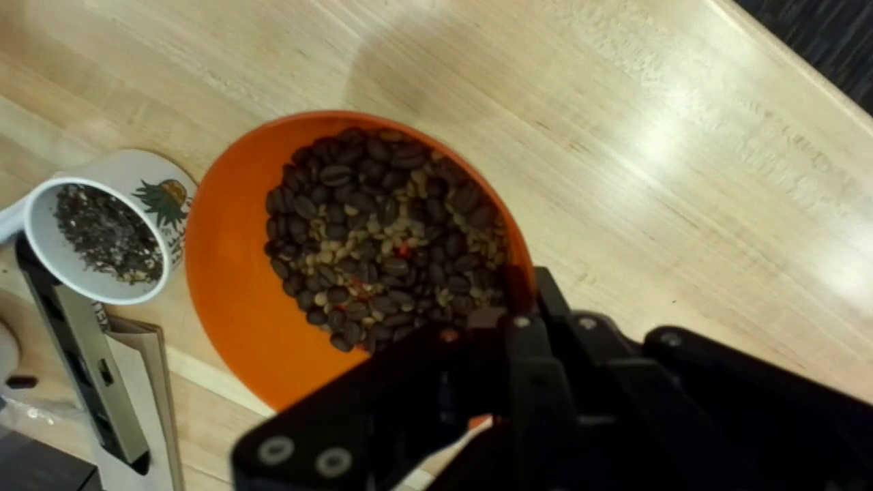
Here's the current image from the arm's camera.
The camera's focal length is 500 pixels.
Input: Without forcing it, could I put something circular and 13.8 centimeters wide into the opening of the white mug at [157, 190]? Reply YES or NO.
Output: NO.
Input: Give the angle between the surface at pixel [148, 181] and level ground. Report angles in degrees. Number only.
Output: 86
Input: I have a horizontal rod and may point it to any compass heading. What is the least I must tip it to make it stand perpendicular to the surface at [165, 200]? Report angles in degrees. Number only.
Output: 4
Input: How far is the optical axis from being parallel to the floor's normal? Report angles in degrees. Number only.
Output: 30
